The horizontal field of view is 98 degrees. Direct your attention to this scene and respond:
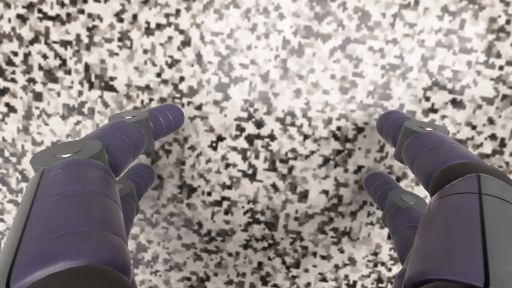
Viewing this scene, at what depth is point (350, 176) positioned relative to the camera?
0.167 metres

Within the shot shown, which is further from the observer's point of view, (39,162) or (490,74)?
(490,74)

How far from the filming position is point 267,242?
0.573 feet

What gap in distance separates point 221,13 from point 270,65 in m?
0.049

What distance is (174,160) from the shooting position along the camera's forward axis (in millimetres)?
168

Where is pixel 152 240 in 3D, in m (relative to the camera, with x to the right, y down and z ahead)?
(-0.082, 0.077, 0.177)

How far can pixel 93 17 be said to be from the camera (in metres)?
0.157

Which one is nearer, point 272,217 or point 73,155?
point 73,155

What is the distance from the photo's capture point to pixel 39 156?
0.076 m

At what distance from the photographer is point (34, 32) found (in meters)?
0.159

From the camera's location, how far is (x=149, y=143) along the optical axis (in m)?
0.121

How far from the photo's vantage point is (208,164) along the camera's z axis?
0.552 ft

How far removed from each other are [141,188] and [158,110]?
0.054m

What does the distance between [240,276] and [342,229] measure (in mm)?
89

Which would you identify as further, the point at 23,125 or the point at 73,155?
the point at 23,125

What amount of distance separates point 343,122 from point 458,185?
9.9cm

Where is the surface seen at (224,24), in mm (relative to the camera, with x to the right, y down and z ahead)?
(-22, -84, 156)

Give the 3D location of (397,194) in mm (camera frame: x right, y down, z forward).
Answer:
(84, 30, 132)

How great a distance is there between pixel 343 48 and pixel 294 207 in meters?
0.121

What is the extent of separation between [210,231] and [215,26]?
0.153 meters

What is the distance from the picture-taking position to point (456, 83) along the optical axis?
0.517 ft
